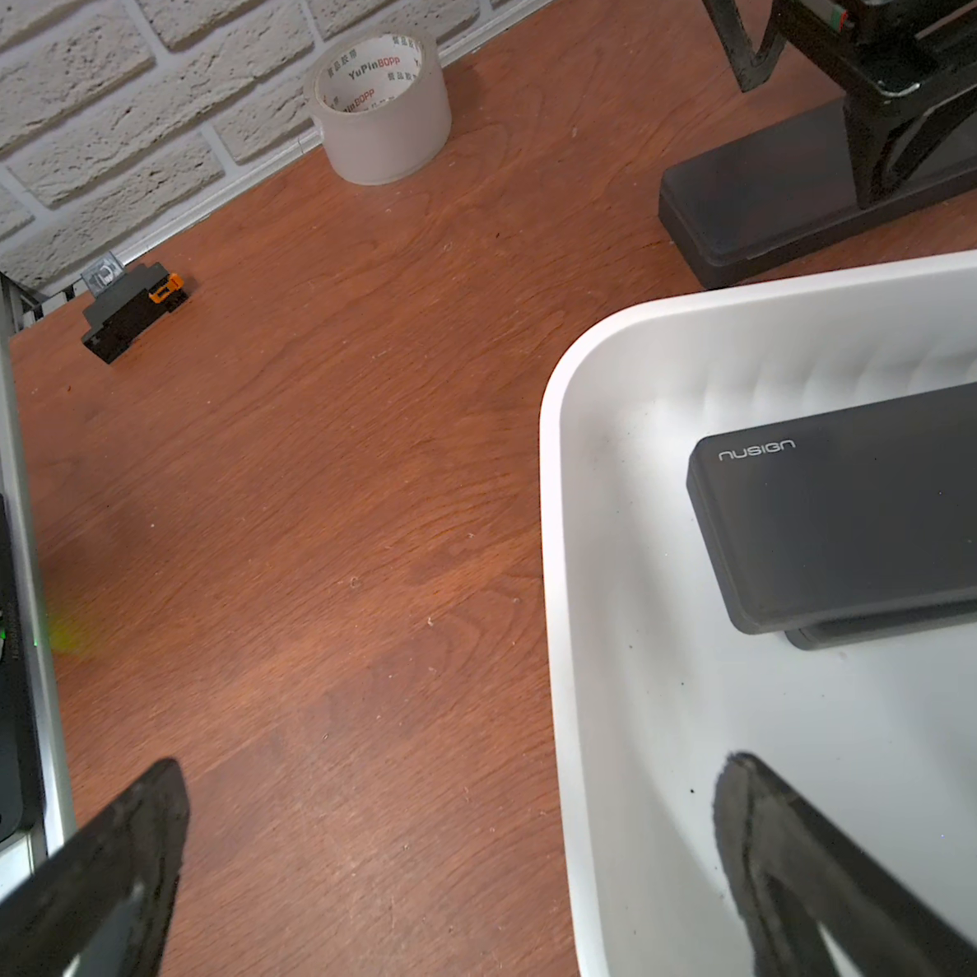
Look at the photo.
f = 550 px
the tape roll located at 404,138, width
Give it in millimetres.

89mm

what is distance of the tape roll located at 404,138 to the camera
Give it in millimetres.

382mm

